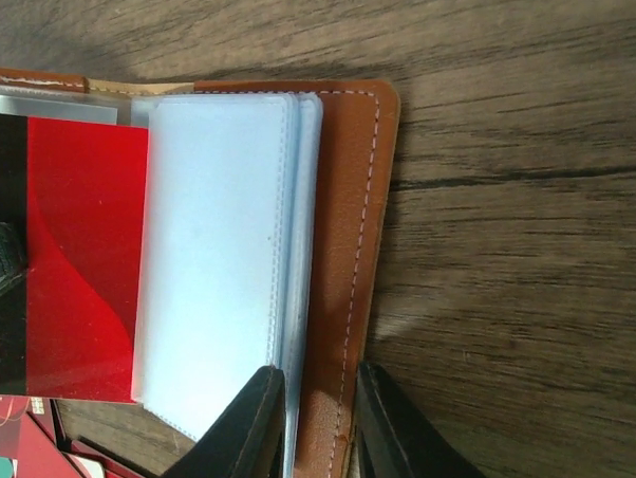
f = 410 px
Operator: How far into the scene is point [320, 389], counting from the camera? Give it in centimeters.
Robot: about 10.1 centimeters
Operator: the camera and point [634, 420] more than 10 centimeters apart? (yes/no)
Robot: no
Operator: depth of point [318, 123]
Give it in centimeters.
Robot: about 9.0 centimeters
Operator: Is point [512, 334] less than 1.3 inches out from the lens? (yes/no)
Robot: no
